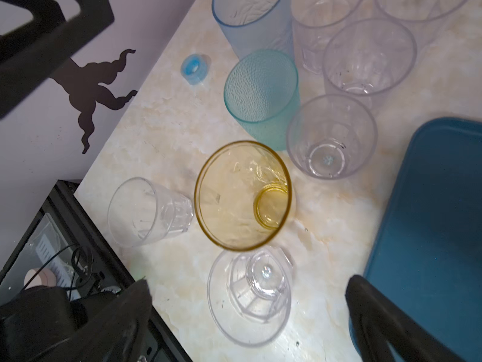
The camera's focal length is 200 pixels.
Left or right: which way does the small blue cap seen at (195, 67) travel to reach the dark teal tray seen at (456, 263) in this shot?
right

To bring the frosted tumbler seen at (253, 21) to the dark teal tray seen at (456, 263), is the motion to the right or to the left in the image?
right

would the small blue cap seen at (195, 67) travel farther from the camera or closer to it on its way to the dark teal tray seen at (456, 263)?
closer

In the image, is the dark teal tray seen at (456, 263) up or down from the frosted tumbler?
down

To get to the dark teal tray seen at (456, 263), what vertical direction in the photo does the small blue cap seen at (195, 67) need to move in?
down

